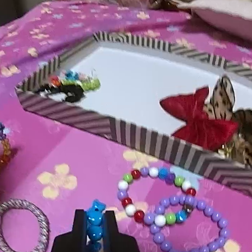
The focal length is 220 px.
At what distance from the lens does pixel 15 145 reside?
0.241 metres

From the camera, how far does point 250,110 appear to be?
10.06 inches

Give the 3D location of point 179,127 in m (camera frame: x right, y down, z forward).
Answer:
(0.065, 0.000, 0.264)

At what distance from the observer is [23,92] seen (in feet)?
0.850

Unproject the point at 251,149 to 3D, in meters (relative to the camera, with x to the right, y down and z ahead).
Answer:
(0.130, 0.018, 0.197)

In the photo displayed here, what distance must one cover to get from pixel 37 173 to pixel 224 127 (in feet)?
0.683

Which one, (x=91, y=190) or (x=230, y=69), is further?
(x=230, y=69)

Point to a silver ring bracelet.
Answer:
(21,234)

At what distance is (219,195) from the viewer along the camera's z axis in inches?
7.74

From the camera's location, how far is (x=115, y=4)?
0.839m

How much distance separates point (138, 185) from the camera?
0.671ft

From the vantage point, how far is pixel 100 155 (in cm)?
23.0

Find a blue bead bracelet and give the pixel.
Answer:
[93, 230]

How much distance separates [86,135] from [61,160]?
4.4 cm

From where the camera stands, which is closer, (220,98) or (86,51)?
(220,98)

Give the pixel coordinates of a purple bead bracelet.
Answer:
(190, 230)

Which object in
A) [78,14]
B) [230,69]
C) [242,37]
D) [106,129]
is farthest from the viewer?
[78,14]

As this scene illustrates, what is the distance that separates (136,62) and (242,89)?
0.191 m

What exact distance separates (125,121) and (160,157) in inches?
2.08

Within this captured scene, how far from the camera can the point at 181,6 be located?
0.472m

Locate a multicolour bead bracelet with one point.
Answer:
(154,191)
